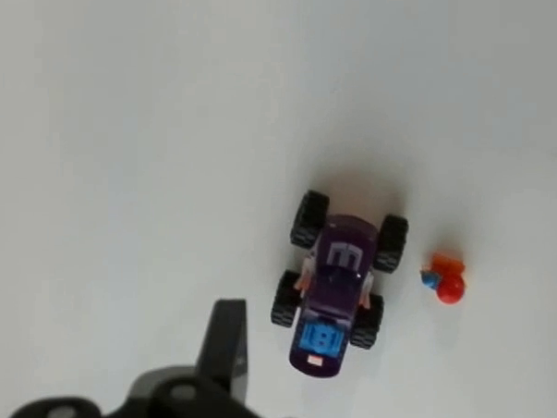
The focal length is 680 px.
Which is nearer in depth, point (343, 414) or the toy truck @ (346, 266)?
The toy truck @ (346, 266)
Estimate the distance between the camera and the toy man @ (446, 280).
About 33.3 centimetres
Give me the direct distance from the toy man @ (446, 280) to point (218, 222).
About 11.9 centimetres
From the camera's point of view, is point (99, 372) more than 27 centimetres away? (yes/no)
Yes
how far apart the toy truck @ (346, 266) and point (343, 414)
About 10.6 centimetres
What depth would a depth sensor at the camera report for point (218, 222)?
About 35.1 centimetres
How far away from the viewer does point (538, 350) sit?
About 34.6 centimetres
